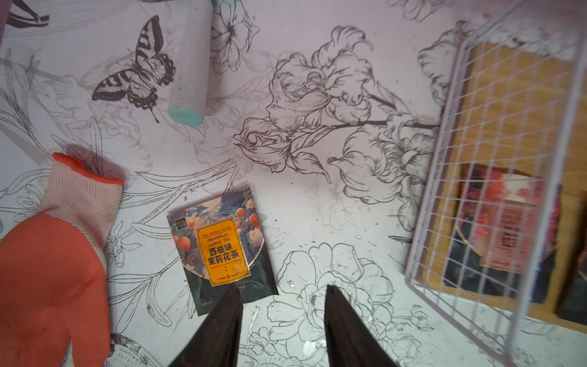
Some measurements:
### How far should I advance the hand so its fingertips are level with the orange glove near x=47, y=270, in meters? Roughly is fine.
0.07

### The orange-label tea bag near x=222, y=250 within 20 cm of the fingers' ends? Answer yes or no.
yes

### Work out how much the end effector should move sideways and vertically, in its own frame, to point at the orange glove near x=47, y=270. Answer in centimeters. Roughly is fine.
left 21; down 6

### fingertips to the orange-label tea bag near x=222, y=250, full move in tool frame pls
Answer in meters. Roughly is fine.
left 0.05; down 0.04; forward 0.07

